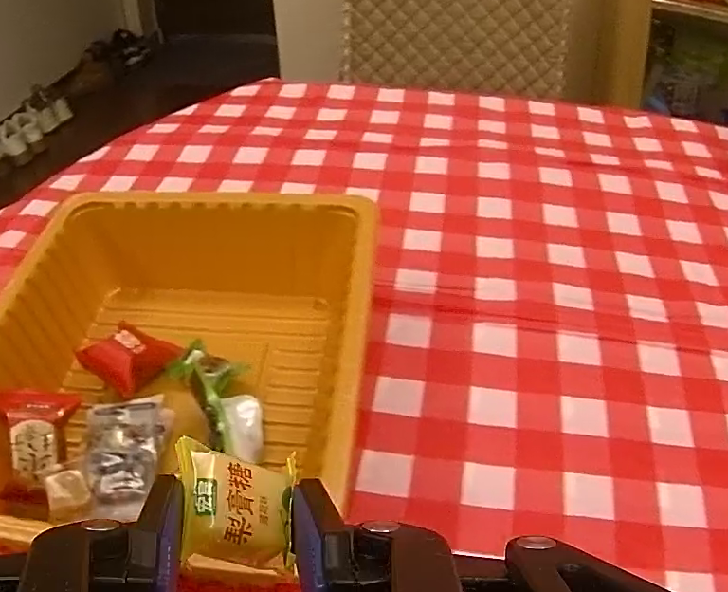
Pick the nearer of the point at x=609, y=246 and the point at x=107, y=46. That would be the point at x=609, y=246.
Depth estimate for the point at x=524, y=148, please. 66.6 cm or so.
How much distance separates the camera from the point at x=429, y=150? Approximately 65.3 cm.
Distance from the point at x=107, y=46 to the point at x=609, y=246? 294.4 cm
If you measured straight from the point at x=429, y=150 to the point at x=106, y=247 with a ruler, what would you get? Best guess: 31.8 cm.
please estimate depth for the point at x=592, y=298 It's roughly 48.6 cm from the lens.
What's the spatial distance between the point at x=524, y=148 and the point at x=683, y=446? ~36.4 cm
